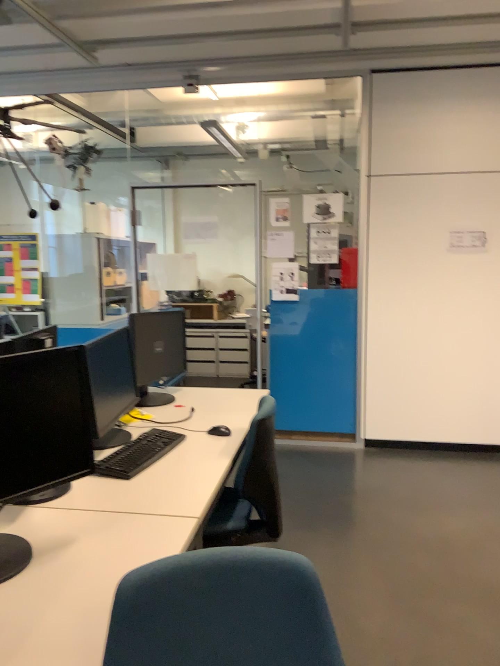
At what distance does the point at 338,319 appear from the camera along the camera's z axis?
4.33 meters

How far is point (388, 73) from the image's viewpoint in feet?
13.1

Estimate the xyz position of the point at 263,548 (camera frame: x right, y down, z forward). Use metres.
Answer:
(0.02, 0.41, 1.04)

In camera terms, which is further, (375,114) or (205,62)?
(375,114)

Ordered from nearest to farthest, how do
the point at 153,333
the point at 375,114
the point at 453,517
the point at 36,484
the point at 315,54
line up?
the point at 36,484
the point at 153,333
the point at 453,517
the point at 315,54
the point at 375,114

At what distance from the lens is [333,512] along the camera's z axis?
3227 mm

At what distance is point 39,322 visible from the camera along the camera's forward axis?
15.5ft

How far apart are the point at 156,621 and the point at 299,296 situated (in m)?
3.54

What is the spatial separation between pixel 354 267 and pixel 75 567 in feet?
11.2

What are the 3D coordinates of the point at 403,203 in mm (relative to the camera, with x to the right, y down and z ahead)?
(1131, -951, 4117)

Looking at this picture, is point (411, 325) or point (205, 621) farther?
point (411, 325)

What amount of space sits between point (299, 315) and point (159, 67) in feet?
6.72

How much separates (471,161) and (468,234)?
52 cm

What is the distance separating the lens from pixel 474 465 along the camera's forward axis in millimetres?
3971

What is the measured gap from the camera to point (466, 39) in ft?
11.2

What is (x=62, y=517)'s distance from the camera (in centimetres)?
163

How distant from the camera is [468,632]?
221 cm

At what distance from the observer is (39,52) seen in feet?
12.3

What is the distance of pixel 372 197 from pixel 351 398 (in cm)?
155

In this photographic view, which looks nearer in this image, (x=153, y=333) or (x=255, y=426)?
(x=255, y=426)

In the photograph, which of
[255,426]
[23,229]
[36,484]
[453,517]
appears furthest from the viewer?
[23,229]

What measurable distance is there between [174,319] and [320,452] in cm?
180

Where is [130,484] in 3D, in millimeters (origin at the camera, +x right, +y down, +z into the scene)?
(-408, 517, 1877)
